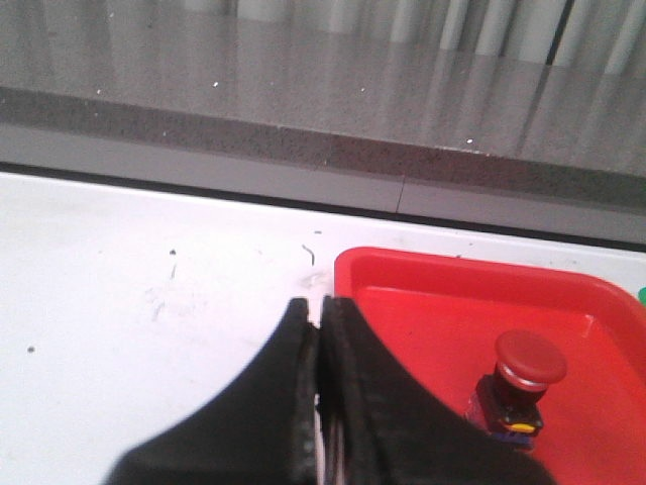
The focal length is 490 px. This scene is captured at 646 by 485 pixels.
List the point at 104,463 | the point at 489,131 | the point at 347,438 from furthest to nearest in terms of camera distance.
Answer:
1. the point at 489,131
2. the point at 104,463
3. the point at 347,438

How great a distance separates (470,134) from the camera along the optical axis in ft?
1.88

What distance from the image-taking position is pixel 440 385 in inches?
13.84

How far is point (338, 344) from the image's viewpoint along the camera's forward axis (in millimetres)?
97

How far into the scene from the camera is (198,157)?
0.54 metres

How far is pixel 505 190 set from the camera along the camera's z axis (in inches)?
21.31

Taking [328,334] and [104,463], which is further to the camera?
[104,463]

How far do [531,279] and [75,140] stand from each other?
0.47m

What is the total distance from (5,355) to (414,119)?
46.4cm

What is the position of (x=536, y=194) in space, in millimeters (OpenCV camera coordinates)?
(231, -28, 542)

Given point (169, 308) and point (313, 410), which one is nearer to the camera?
point (313, 410)

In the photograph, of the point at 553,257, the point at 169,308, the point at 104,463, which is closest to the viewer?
the point at 104,463

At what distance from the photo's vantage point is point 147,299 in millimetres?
391

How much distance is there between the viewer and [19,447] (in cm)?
27.3

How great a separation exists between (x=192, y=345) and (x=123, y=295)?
0.08m

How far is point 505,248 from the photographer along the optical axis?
0.54 m

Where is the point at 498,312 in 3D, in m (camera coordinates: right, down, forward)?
(0.153, 0.081, 0.436)

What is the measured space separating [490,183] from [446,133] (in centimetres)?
7.6

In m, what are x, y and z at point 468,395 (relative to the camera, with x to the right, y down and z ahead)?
(0.101, 0.122, 0.346)

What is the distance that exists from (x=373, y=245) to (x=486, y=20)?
802 millimetres

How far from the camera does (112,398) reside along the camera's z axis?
30.8cm

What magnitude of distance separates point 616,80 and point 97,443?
3.831 feet

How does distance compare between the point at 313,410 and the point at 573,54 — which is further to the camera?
the point at 573,54
